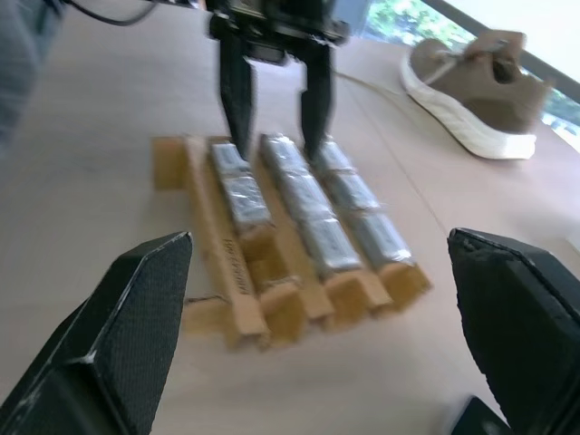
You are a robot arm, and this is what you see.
<question>Which has more distance from the camera: point (127, 398) or point (317, 252)?</question>
<answer>point (317, 252)</answer>
<question>Which has more distance from the camera: point (504, 271) or point (279, 270)?</question>
<answer>point (279, 270)</answer>
<question>Which has more distance from the camera: point (260, 353) or point (488, 70)?</question>
<answer>point (488, 70)</answer>
